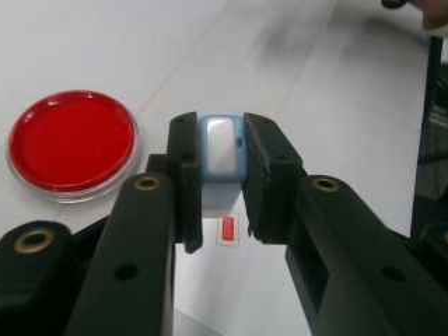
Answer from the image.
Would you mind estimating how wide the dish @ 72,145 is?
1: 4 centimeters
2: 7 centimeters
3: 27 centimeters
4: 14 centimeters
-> 2
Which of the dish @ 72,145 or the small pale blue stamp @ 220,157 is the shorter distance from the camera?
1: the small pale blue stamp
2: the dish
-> 1
